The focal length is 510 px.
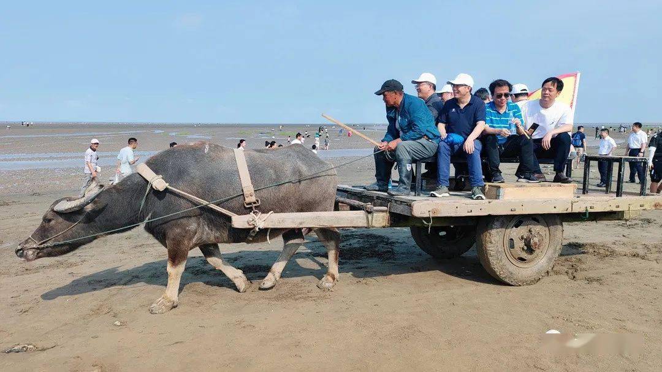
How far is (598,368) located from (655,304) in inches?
71.0

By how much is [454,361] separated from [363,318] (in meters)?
1.11

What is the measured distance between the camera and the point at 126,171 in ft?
42.9

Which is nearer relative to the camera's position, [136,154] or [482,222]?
[482,222]

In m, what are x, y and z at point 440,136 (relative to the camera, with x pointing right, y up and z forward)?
(1.30, 0.59, 6.08)

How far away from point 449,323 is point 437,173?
6.36 ft

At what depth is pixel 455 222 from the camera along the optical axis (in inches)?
224

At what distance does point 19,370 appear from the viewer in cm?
402

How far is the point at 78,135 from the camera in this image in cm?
5112

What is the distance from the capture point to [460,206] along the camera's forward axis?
515 cm

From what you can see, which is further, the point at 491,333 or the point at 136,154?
the point at 136,154

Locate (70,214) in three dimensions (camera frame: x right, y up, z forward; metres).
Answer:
(-2.79, -0.30, 5.46)

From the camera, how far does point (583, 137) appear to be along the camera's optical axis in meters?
16.1

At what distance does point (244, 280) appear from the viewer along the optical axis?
233 inches

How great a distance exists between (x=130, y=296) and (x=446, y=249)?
13.4 feet

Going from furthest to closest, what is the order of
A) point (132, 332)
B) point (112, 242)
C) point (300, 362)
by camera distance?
point (112, 242)
point (132, 332)
point (300, 362)

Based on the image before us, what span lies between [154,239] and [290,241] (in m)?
3.68

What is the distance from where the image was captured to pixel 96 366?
160 inches

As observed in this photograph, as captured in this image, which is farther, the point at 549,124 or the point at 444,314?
the point at 549,124

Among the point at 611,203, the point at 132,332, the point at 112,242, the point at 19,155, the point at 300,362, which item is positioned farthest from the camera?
the point at 19,155

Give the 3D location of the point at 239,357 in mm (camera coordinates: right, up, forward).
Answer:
(-735, -1386, 4133)

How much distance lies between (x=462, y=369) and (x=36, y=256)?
4.45 m

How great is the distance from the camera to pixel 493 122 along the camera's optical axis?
257 inches
